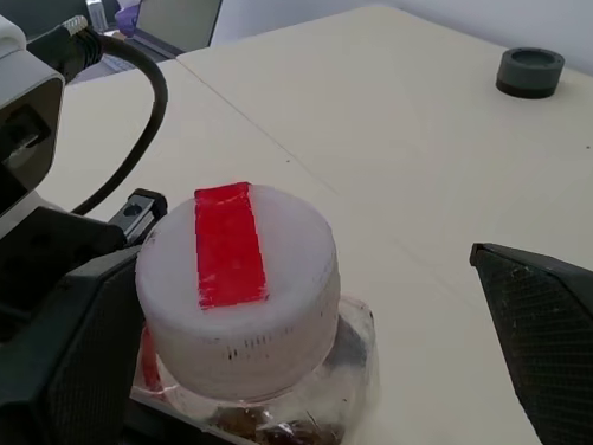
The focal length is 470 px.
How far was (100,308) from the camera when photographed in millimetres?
72

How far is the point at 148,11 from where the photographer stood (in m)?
0.99

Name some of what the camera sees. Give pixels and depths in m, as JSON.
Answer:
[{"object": "cap", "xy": [236, 283], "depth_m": 0.081}]

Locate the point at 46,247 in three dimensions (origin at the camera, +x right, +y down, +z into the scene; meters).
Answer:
(-0.070, 0.007, 0.127)

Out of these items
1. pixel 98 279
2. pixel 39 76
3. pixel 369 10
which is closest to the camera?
pixel 98 279

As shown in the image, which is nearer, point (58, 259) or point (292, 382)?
point (292, 382)

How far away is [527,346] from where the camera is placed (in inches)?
3.30

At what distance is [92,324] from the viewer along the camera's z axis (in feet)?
0.23

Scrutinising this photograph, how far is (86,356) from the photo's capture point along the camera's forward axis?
0.216ft

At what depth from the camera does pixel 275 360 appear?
0.09 m

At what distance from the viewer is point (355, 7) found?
858 mm

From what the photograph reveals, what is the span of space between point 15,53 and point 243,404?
0.09m

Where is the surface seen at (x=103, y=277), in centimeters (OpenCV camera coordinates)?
(-3.3, 0.9, 7.7)

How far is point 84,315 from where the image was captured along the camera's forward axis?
2.66 inches

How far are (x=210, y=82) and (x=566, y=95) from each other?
425 millimetres

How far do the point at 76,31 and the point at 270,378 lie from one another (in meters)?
0.11

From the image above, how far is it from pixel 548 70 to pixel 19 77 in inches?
21.37

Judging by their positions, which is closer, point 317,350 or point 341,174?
point 317,350
